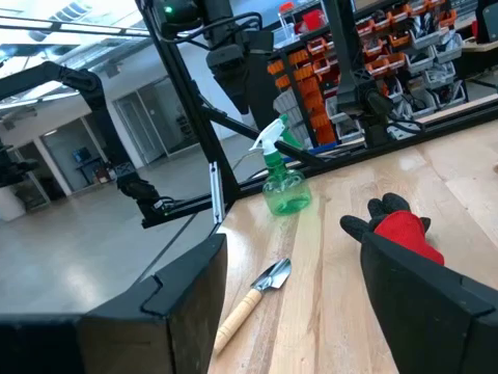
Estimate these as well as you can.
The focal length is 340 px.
When laying out callouts, which side of the wooden handle, left or right, is farther from the gripper? -> left
From the camera's point of view, which way should the gripper move to get away from the wooden handle, right or left? -> right
